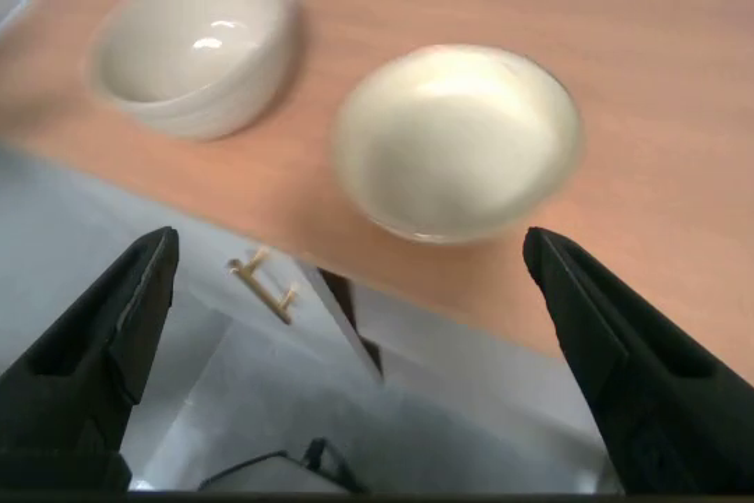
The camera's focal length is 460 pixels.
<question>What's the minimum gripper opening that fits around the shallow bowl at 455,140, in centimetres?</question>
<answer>I'd put it at 15 centimetres.</answer>
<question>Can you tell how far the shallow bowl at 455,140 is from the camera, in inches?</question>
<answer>The depth is 12 inches.</answer>
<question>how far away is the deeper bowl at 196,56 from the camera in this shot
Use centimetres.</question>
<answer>37 centimetres, roughly.</answer>
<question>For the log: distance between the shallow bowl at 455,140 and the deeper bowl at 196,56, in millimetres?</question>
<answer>I get 216 millimetres.</answer>
